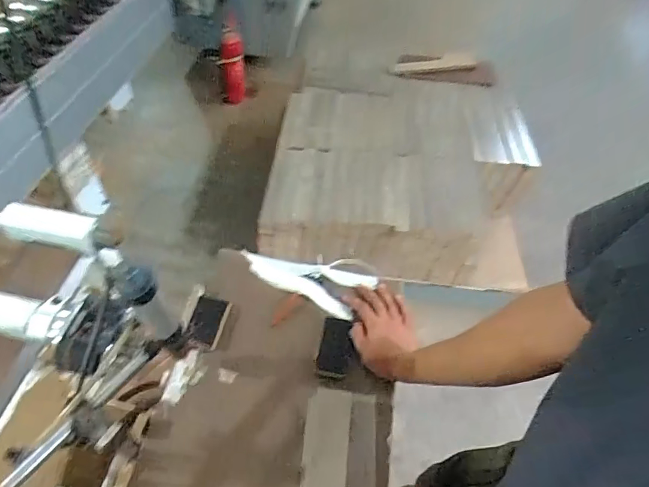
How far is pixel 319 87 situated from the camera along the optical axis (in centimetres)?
205.4

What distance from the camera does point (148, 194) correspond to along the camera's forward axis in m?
1.85

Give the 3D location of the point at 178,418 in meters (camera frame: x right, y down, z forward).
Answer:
(-0.235, 0.282, 0.670)

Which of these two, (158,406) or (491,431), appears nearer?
(158,406)

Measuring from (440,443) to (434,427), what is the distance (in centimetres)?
5.6

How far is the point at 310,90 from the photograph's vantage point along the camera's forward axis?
6.749 ft

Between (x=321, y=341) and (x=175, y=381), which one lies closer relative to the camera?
(x=175, y=381)

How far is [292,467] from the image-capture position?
662 millimetres

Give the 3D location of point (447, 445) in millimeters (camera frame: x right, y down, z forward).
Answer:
(417, 688, 1488)

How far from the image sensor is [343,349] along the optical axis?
76.3cm

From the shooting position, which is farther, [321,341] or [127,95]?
[127,95]

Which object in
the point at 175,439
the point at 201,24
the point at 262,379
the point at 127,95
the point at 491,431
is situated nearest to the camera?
the point at 175,439

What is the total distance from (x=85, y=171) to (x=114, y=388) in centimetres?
135.0

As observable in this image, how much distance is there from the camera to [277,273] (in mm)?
850

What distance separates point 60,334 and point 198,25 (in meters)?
1.68

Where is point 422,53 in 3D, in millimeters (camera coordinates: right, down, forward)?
(503, -980, 2249)

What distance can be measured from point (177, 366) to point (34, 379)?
1.598 ft

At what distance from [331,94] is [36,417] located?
1731 millimetres

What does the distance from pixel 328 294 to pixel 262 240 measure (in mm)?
758

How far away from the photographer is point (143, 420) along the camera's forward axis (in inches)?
25.94

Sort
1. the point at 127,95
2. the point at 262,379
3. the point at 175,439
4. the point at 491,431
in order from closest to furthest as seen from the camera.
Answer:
the point at 175,439, the point at 262,379, the point at 491,431, the point at 127,95

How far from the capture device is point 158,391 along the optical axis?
0.69m

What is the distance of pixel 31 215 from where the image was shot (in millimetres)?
816
